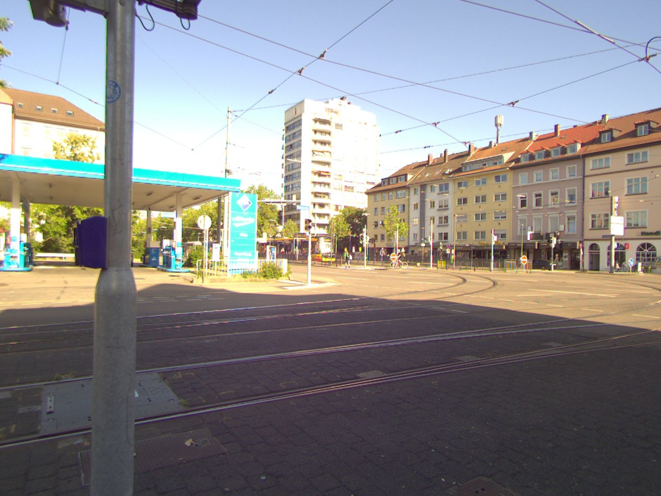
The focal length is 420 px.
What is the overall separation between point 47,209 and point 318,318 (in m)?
41.8

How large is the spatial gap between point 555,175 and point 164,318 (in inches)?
2482

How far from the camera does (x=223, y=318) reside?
8044 mm

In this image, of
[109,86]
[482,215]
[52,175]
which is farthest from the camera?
[482,215]

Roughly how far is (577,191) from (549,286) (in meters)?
47.7

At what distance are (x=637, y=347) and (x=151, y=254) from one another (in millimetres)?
29993

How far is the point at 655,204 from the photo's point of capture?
5086cm

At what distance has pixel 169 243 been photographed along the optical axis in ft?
88.4

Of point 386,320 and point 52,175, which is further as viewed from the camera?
point 52,175

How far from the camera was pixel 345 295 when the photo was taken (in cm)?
1269

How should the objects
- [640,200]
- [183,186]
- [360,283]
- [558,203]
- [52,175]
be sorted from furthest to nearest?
[558,203] > [640,200] > [183,186] > [52,175] > [360,283]

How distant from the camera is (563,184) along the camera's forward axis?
194 ft

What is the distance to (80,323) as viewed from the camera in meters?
7.20

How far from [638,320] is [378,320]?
5572 mm

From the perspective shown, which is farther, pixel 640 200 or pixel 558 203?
pixel 558 203

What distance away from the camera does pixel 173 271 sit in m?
22.2

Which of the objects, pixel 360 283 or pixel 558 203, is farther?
pixel 558 203

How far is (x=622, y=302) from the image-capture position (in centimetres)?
1247

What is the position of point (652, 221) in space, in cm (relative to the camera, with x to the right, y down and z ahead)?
(3652, -294, 5103)

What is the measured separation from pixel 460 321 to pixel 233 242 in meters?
13.2

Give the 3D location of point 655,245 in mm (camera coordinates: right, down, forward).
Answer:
(36676, -256, 50790)

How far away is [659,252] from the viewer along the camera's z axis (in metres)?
50.3

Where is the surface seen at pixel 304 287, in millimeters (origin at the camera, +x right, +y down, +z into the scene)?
(-1029, 1461, 16166)
